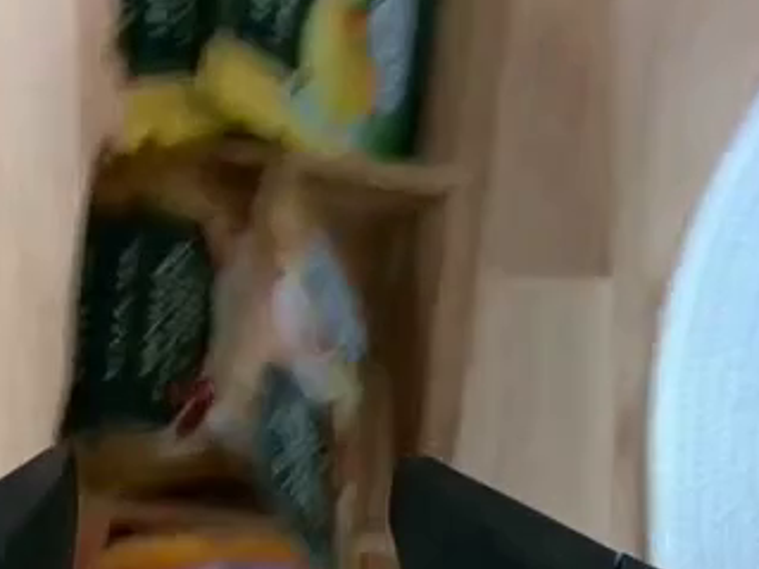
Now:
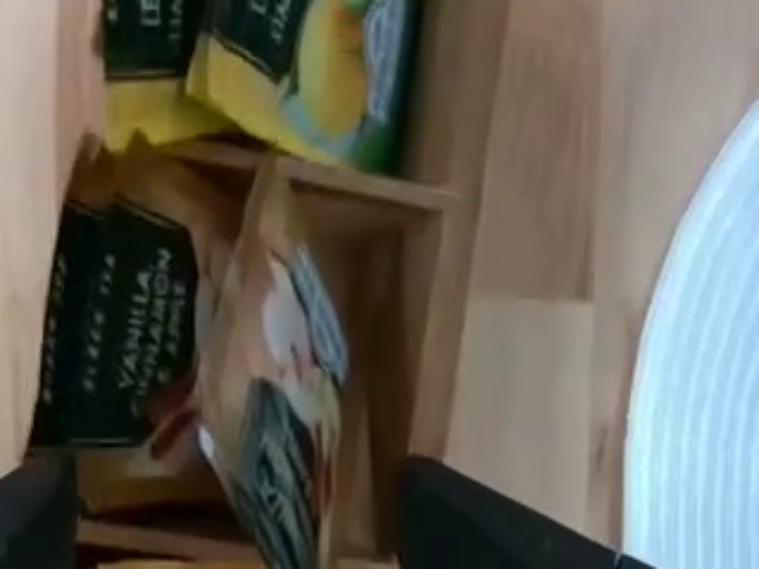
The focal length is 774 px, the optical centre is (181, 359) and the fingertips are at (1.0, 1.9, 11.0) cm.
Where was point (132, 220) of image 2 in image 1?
[148, 217]
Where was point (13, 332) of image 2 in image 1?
[43, 326]
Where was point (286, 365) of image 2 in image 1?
[298, 349]
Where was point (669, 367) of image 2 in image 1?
[692, 344]
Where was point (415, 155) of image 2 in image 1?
[426, 141]
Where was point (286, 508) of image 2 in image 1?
[300, 487]
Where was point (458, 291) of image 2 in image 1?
[469, 270]
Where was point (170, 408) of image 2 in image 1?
[190, 392]
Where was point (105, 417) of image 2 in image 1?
[131, 402]
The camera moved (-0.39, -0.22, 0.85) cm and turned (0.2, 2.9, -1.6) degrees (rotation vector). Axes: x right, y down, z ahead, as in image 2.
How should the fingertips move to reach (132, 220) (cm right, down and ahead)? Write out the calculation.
In image 1: (148, 217)
Lens distortion: small
Corrected for the turn = (148, 217) rotated by (-0.2, -2.9, 1.6) degrees = (113, 218)
Parallax in x = 113 - 132 = -19 px
Pixels from centre = 113 - 181 = -68 px
Depth = (focal length · move right - pixels from centre · move ahead) / parallax = (774 · (-0.39) - (-68) · 0.85) / (-19) = (-301.86 - (-57.8)) / (-19) = -244.06 / (-19) = 12.8 cm
Right of the camera = (x - centre x) · depth / focal length = (132 - 181) · 12.8 / 774 = -0.8 cm
Down from the camera = (y - centre y) · depth / focal length = (220 - 359) · 12.8 / 774 = -2.3 cm
From the fingertips = (right, down, depth) - fingertips = (-0.8, -2.3, 12.8) - (1.0, 1.9, 11.0) = (-1.8, -4.2, 1.8) cm
Between the fingers? no
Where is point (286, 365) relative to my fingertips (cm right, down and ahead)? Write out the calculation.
In image 1: (298, 349)
Lens distortion: small
Corrected for the turn = (298, 349) rotated by (-0.2, -2.9, 1.6) degrees = (258, 354)
Parallax in x = 258 - 286 = -28 px
Pixels from centre = 258 - 181 = 77 px
Depth = (focal length · move right - pixels from centre · move ahead) / parallax = (774 · (-0.39) - 77 · 0.85) / (-28) = (-301.86 - 65.45) / (-28) = -367.31 / (-28) = 13.1 cm
Right of the camera = (x - centre x) · depth / focal length = (286 - 181) · 13.1 / 774 = 1.8 cm
Down from the camera = (y - centre y) · depth / focal length = (365 - 359) · 13.1 / 774 = 0.1 cm
From the fingertips = (right, down, depth) - fingertips = (1.8, 0.1, 13.1) - (1.0, 1.9, 11.0) = (0.8, -1.8, 2.1) cm
Between the fingers? no
